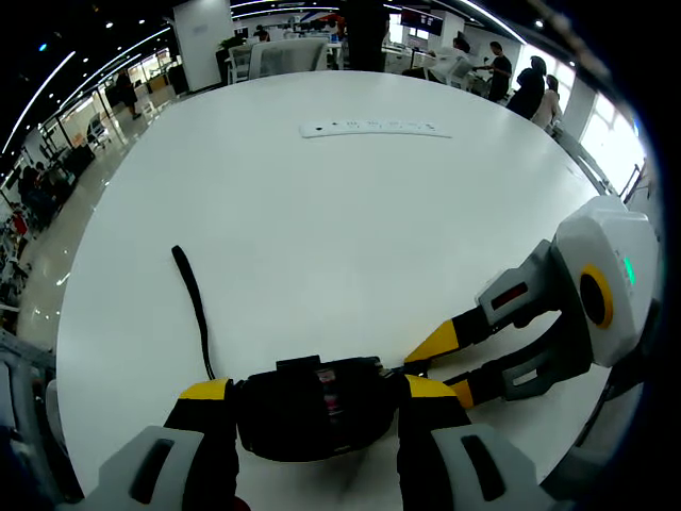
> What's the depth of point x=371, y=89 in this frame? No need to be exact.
45 cm.
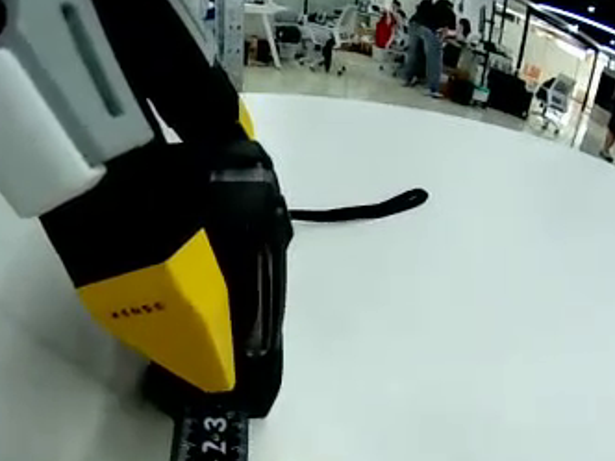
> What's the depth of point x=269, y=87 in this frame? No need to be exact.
333 cm.
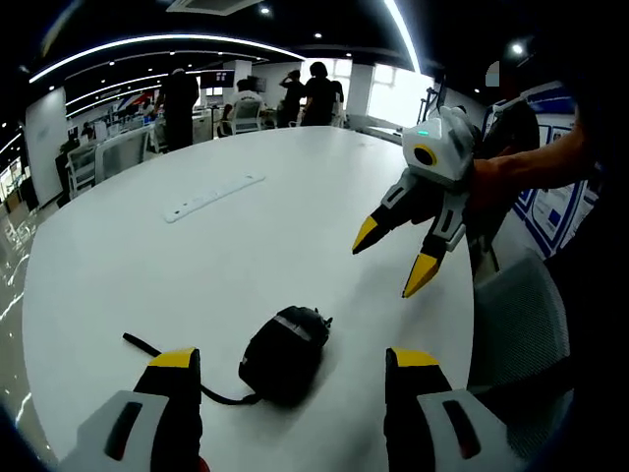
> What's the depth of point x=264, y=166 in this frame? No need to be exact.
61 cm.
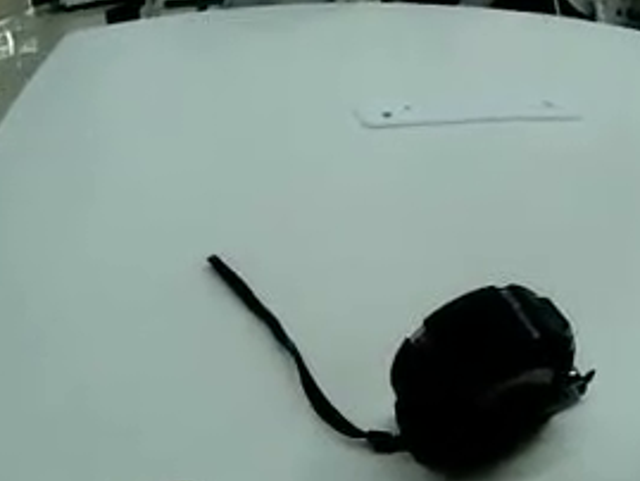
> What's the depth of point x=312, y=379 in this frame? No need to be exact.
27 cm.
